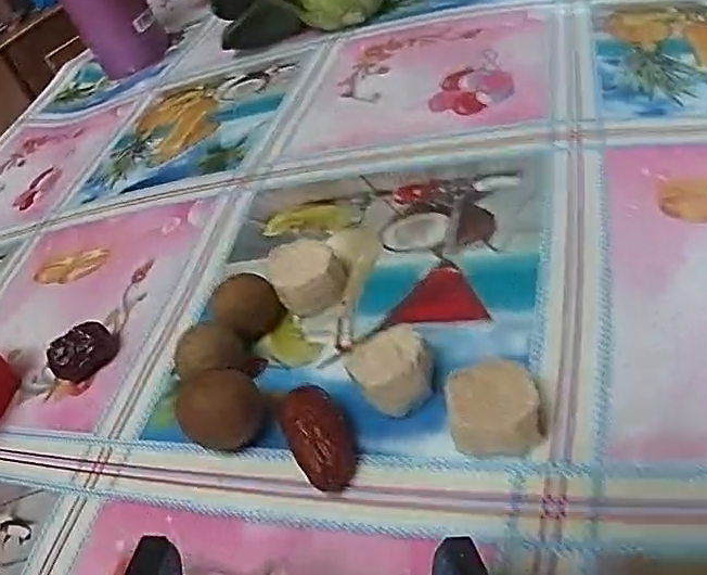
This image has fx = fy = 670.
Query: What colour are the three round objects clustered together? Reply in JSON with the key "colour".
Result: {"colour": "brown"}
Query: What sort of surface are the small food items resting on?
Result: They are resting on a table covered with a colourful patterned tablecloth.
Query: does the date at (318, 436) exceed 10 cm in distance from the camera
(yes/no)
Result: yes
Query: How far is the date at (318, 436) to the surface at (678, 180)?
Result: about 14.7 cm
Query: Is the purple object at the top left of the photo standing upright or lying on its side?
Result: It is standing upright.
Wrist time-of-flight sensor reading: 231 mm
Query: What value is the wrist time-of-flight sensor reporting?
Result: The wrist time-of-flight sensor is reporting 231 mm.
